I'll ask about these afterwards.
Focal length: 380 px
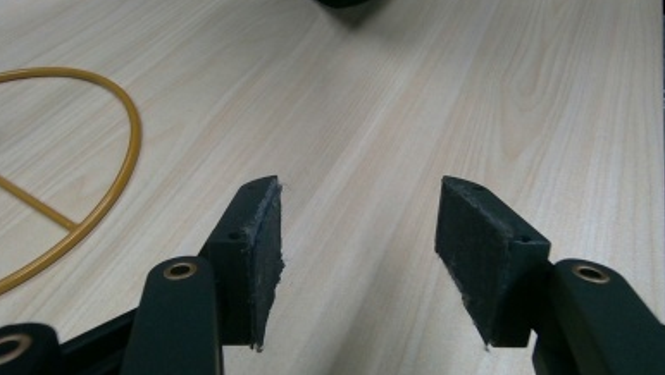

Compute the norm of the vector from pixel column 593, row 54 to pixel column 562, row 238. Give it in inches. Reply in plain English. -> Taking depth into account, pixel column 593, row 54 and pixel column 562, row 238 are 5.8 inches apart.
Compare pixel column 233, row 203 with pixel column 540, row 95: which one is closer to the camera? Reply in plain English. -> Between pixel column 540, row 95 and pixel column 233, row 203, the nearer to the camera turns out to be pixel column 233, row 203.
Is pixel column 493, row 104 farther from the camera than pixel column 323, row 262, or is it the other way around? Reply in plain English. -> In terms of distance to the camera, between pixel column 493, row 104 and pixel column 323, row 262 the larger belongs to pixel column 493, row 104.
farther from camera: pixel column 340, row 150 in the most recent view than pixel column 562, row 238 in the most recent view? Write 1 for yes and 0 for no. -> 1
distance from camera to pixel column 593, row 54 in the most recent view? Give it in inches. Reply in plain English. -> The depth of pixel column 593, row 54 in the most recent view is 9.5 inches.
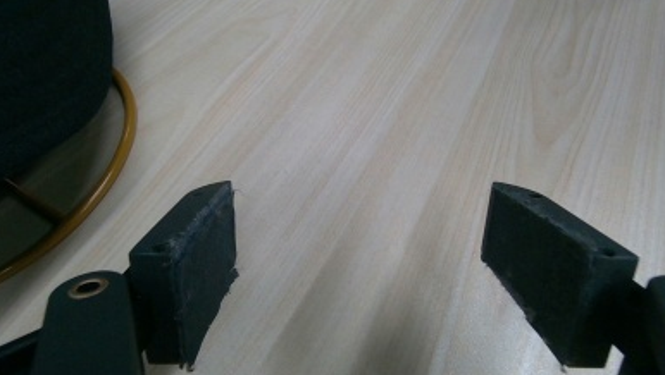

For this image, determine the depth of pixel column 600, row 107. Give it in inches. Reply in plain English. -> The distance from the camera to pixel column 600, row 107 is 7.3 inches.
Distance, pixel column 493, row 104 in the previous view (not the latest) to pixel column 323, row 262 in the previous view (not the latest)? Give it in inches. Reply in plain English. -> Pixel column 493, row 104 in the previous view (not the latest) and pixel column 323, row 262 in the previous view (not the latest) are 5.4 inches apart.
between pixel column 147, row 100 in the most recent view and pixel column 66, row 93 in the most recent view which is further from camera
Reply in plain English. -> Checking pixel column 147, row 100 in the most recent view against pixel column 66, row 93 in the most recent view, the farther from the camera turns out to be pixel column 147, row 100 in the most recent view.
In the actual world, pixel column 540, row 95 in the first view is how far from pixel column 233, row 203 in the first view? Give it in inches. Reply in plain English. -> Measured in 3D, the distance from pixel column 540, row 95 in the first view to pixel column 233, row 203 in the first view is 8.0 inches.
